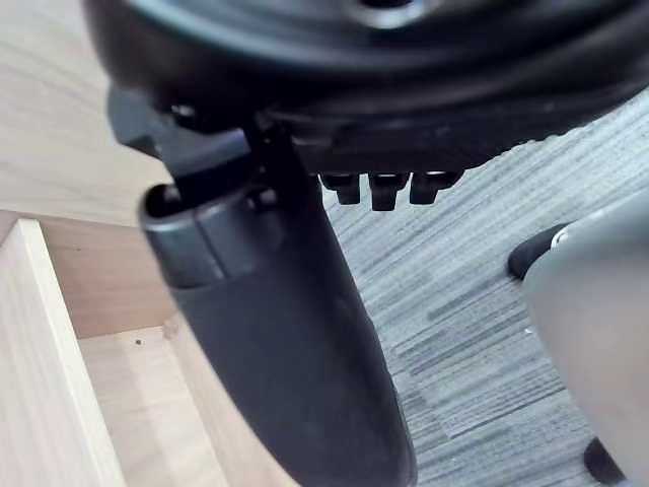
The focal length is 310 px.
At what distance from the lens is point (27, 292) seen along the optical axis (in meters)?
0.290

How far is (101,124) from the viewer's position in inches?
11.53

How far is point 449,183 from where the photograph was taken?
11.1 centimetres

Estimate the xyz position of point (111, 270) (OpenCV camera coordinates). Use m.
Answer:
(-0.329, 0.035, 0.457)

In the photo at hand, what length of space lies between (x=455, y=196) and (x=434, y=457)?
1.610ft

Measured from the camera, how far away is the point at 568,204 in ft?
1.649

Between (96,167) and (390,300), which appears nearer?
(96,167)

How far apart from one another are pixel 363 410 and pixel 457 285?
1.817 ft

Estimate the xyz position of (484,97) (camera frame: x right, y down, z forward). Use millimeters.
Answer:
(24, -24, 48)

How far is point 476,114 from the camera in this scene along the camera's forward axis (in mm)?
52

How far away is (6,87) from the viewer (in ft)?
0.743

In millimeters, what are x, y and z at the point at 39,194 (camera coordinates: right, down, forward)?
(-287, -52, 297)

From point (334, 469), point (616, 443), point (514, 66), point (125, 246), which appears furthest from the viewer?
point (125, 246)

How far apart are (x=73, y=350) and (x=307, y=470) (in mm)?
331

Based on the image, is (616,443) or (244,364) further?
(616,443)

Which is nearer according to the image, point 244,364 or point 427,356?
point 244,364

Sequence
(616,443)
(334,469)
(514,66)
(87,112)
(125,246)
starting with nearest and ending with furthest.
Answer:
(514,66), (334,469), (616,443), (87,112), (125,246)

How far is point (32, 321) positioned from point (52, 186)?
0.131 metres

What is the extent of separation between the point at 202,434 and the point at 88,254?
496 millimetres

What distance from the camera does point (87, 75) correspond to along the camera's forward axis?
25.9 centimetres

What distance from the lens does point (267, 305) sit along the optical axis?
52 mm

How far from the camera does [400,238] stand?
613 mm

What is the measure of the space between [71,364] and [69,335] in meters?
0.031
